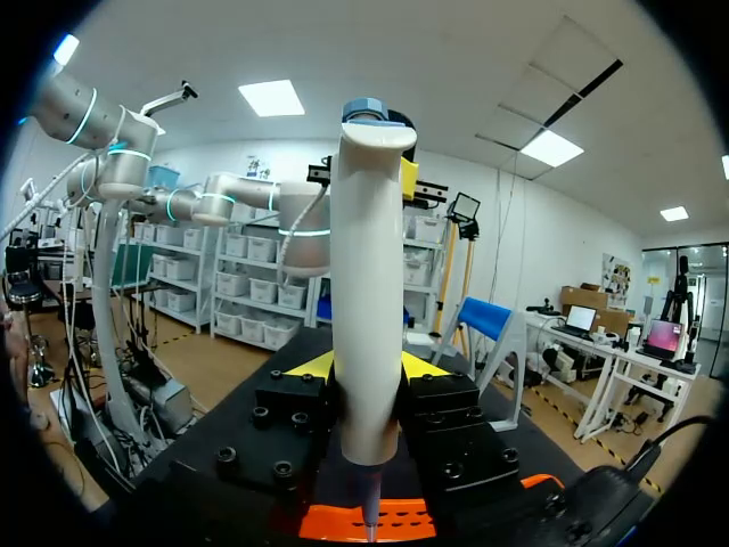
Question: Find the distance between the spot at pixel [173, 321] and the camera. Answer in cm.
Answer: The depth is 226.7 centimeters.

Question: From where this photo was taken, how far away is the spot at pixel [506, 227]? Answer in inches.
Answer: Roughly 107.4 inches.

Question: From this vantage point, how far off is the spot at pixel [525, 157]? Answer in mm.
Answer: Around 2245 millimeters.

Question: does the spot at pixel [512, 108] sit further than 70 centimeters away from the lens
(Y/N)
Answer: Y

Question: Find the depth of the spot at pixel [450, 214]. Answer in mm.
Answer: It's 2016 millimeters away.

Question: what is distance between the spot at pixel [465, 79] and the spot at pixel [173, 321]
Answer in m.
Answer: It comes to 4.041 meters.

